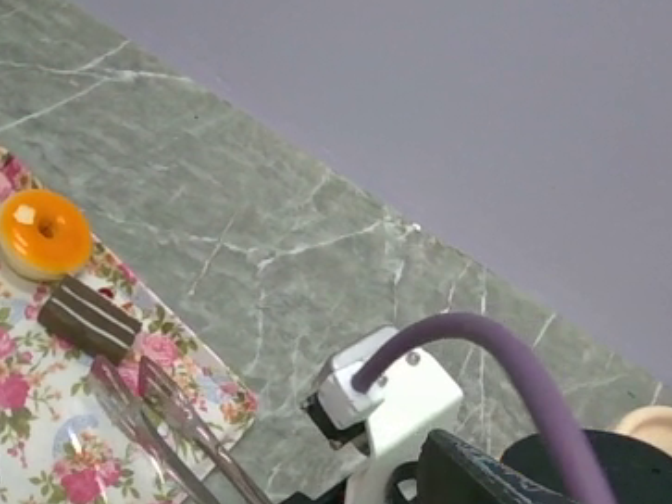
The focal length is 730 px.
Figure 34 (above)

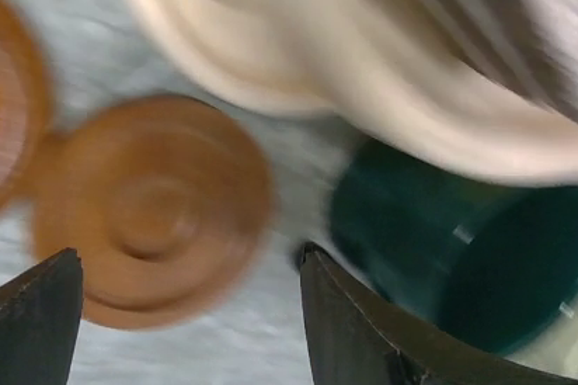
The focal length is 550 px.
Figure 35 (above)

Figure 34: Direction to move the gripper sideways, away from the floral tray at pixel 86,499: right.
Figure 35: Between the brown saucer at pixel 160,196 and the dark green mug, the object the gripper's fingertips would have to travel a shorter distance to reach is the brown saucer.
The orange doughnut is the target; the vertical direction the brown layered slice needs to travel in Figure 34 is up.
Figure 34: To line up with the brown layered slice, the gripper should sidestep left.
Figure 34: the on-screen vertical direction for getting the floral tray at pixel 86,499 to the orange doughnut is up
